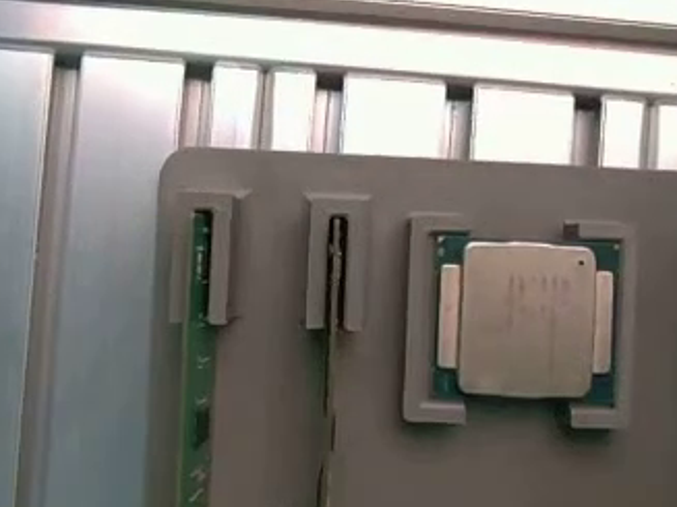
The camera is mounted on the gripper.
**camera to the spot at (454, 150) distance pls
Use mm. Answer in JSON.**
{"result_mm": 250}

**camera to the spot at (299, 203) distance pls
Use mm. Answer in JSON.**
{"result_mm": 240}

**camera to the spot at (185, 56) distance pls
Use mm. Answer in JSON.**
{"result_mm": 245}

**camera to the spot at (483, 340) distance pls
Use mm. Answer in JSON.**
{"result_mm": 227}

